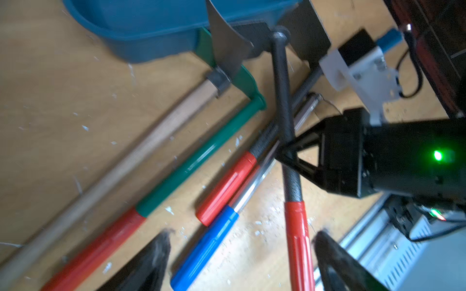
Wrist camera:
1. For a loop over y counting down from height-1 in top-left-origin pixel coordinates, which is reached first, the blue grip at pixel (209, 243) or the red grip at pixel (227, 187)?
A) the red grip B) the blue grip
B
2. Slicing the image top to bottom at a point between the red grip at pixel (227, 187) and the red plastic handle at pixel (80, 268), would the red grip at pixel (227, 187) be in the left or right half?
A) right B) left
A
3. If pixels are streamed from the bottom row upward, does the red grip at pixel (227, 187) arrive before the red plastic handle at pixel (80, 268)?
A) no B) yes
A
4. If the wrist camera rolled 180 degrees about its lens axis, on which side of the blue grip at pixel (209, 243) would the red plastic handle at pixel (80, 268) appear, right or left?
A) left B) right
B
